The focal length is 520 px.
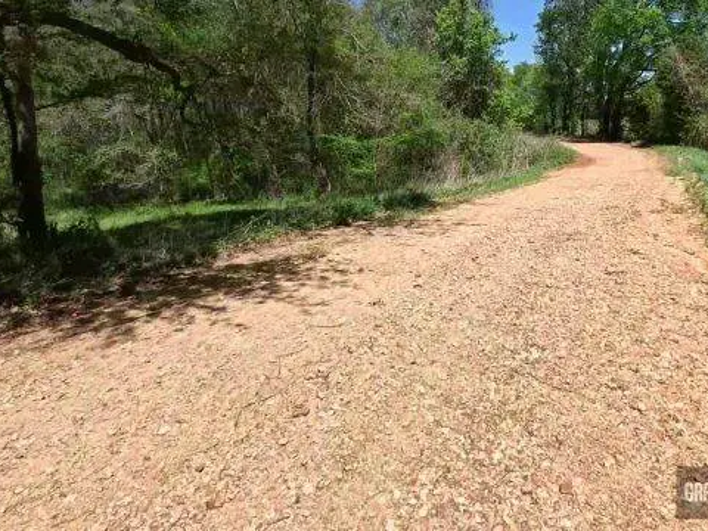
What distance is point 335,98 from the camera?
1422 cm

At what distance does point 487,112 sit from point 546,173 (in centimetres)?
667

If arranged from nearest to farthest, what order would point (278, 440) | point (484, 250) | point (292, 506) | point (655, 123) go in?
point (292, 506) → point (278, 440) → point (484, 250) → point (655, 123)

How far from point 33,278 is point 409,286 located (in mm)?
4692

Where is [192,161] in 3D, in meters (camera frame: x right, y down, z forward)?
(-4.14, -2.67, 13.26)

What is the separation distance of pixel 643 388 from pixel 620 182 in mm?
10805

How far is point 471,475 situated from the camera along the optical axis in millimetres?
2612

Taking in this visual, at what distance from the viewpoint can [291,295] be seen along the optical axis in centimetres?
545

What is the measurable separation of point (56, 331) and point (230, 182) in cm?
1070

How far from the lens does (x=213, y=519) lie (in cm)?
245

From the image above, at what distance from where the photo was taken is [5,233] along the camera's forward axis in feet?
28.7

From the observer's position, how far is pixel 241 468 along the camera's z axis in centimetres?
276

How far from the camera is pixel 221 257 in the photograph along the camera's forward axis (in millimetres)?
7290

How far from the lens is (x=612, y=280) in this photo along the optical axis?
5.10 m

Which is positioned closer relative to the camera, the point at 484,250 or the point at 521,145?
the point at 484,250

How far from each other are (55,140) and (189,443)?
56.1 feet

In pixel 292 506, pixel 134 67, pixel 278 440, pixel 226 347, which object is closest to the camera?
pixel 292 506

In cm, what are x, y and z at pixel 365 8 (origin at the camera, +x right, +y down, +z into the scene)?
(34, -772, 1546)

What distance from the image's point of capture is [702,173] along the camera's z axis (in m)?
11.9

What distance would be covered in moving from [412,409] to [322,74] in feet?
40.7

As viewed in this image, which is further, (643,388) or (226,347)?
(226,347)

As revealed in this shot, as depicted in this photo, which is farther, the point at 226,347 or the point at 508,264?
the point at 508,264

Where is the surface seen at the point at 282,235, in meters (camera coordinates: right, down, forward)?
(-1.17, -0.50, 8.45)
